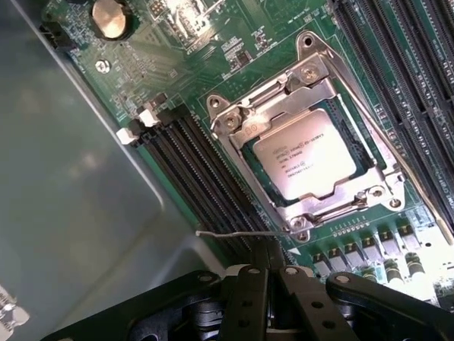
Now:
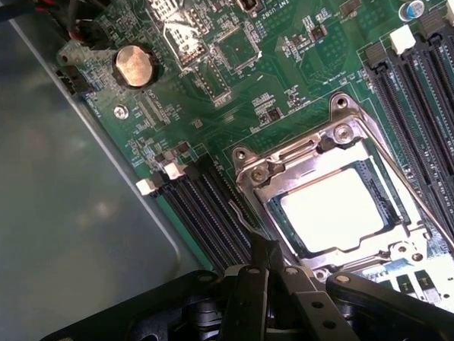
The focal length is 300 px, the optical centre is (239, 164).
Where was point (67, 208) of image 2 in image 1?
[47, 150]
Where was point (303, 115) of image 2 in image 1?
[271, 57]
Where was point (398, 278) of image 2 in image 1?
[377, 227]
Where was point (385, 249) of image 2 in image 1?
[361, 195]
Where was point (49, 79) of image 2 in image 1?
[34, 36]
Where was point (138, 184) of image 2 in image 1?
[118, 134]
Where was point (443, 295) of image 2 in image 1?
[425, 244]
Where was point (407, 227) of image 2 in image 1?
[383, 171]
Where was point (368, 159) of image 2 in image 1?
[336, 98]
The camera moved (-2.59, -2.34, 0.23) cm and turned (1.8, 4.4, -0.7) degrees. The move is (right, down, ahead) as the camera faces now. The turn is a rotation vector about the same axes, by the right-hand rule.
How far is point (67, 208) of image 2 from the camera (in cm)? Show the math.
Match in image 1: (47, 150)
Lens distortion: small
Without the rotation = (47, 150) rotated by (-1.8, -4.4, 0.7) degrees = (13, 156)
Disparity in x = 13 − 67 = -54 px
Pixels from centre = 13 − 239 = -226 px
Depth = (focal length × move right − pixels from centre × move ahead) / disparity = (300 × (-2.59) − (-226) × 0.23) / (-54) = (-777 − (-51.98)) / (-54) = -725.02 / (-54) = 13.4 cm
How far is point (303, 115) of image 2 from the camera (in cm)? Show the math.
Match in image 1: (271, 57)
Lens distortion: small
Without the rotation = (271, 57) rotated by (-1.8, -4.4, 0.7) degrees = (249, 68)
Disparity in x = 249 − 303 = -54 px
Pixels from centre = 249 − 239 = 10 px
Depth = (focal length × move right − pixels from centre × move ahead) / disparity = (300 × (-2.59) − 10 × 0.23) / (-54) = (-777 − 2.3) / (-54) = -779.3 / (-54) = 14.4 cm
